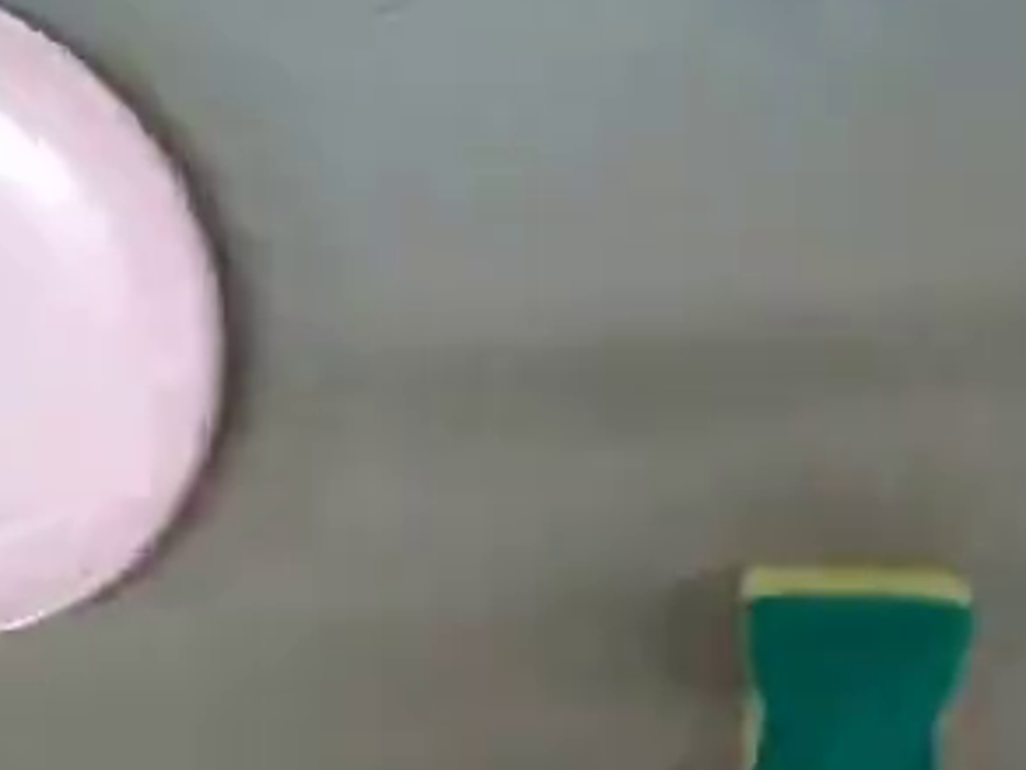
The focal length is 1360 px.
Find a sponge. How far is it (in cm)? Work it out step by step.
Location: (859, 652)
Endpoints: (748, 725), (937, 732)
Apparent span = √((937 - 748)² + (732 - 725)²) = 189 px
Actual span ≈ 5.8 cm
Depth = focal length · actual span / apparent span = 1360 · 5.8 / 189 = 41.7 cm
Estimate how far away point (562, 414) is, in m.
0.420
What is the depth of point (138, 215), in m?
0.398
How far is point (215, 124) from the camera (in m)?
0.401
